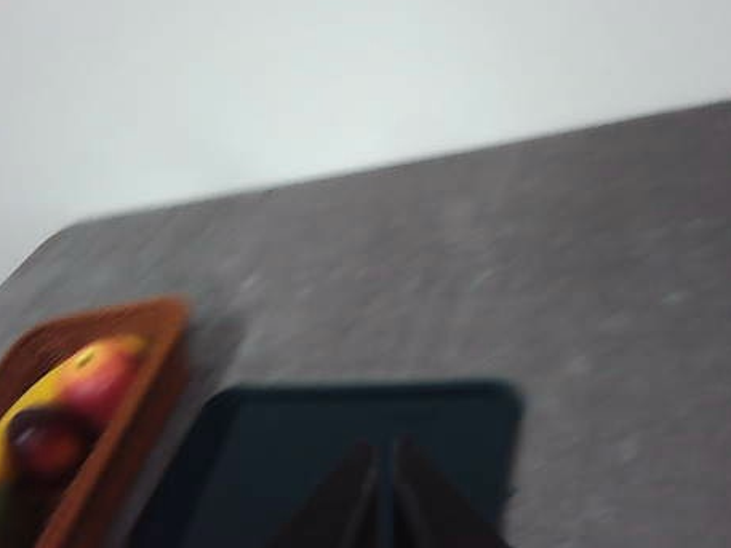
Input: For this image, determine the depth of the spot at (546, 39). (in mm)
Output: 692 mm
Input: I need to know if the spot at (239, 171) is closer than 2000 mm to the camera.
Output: Yes
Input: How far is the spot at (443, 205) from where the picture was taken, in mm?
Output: 728 mm
